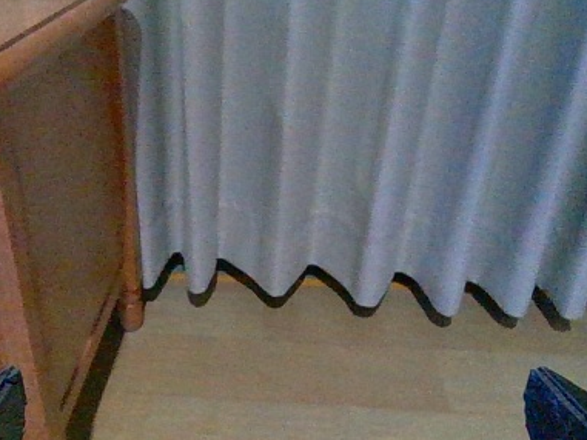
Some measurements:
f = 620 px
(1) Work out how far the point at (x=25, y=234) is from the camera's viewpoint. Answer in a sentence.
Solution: In camera coordinates, the point at (x=25, y=234) has a depth of 461 mm.
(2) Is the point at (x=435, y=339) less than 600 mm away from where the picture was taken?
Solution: no
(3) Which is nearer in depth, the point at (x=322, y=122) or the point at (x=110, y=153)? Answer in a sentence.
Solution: Measured from the camera, the closer of the point at (x=322, y=122) and the point at (x=110, y=153) is the point at (x=110, y=153).
